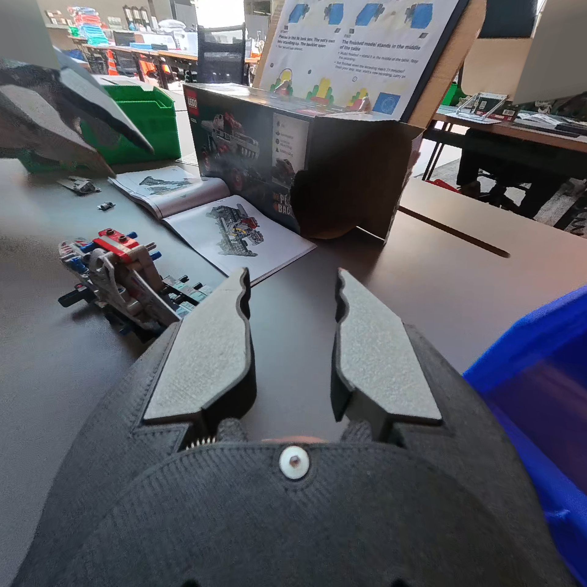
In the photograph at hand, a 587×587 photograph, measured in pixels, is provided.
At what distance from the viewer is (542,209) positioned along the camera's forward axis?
2256 millimetres

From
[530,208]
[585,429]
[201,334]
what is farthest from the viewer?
[530,208]

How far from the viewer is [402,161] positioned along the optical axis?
269mm

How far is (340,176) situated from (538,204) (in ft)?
6.97

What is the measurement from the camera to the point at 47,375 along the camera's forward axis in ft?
0.62

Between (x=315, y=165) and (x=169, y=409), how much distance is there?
0.30 meters

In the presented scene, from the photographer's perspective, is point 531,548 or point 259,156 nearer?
point 531,548

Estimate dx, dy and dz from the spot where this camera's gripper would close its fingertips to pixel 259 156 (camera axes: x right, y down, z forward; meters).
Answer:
(-0.045, -0.170, 0.178)

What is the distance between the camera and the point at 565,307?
132 mm

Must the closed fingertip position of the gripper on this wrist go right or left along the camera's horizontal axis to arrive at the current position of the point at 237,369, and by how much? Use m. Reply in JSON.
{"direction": "left", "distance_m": 0.016}

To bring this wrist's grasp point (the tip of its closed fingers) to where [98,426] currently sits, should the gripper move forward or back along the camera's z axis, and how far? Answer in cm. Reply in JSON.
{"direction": "back", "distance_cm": 9.4}

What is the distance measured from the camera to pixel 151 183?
0.43m

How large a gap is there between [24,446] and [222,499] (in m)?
0.20

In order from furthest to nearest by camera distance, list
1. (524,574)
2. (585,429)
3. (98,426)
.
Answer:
(585,429)
(98,426)
(524,574)

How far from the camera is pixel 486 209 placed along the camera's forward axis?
45.4cm

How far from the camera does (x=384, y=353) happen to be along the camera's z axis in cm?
8.0

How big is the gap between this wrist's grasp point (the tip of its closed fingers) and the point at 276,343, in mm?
94

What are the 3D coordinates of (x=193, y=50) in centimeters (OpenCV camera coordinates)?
(-121.0, -294.0, 298.4)

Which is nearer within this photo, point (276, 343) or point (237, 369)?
point (237, 369)

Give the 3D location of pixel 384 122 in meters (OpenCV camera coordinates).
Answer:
(0.097, -0.182, 0.263)

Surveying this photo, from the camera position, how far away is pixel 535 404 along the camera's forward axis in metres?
0.20

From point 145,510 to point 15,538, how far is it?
0.567ft

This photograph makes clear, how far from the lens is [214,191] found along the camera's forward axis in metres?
0.40

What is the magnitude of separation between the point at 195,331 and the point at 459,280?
324mm

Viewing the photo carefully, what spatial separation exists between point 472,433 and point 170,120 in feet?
2.10

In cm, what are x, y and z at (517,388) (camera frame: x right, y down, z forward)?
(18.7, 7.9, 20.5)

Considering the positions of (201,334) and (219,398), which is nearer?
(219,398)
